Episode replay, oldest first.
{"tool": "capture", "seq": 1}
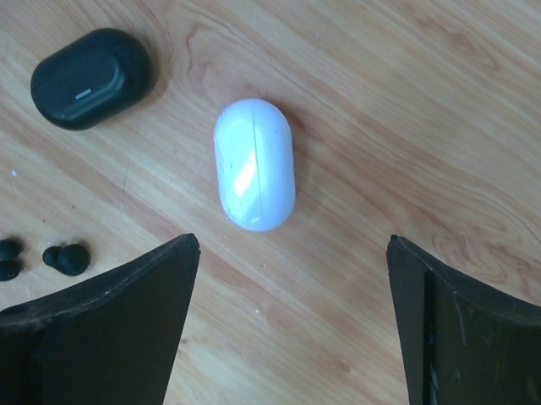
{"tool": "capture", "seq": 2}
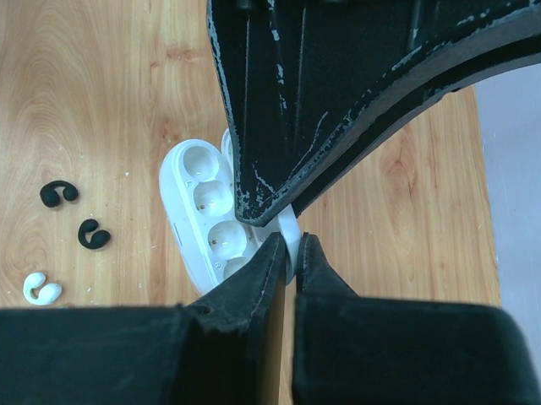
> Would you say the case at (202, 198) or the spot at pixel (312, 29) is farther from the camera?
the case at (202, 198)
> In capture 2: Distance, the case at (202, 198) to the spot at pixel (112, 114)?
260 millimetres
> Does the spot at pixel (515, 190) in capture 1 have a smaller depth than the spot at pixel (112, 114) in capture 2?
yes
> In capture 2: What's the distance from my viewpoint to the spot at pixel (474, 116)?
507 millimetres
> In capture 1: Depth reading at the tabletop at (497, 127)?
169 millimetres
